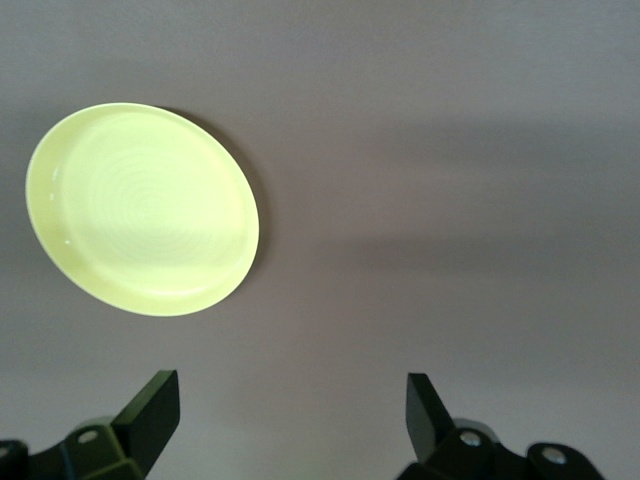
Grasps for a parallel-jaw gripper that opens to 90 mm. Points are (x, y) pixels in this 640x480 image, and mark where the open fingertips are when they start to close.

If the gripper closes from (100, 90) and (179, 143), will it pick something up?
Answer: No

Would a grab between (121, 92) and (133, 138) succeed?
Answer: Yes

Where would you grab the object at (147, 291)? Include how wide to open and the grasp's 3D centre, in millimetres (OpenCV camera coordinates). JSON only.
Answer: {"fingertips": [[135, 70], [146, 160]], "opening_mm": 66, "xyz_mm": [-138, -95, 293]}

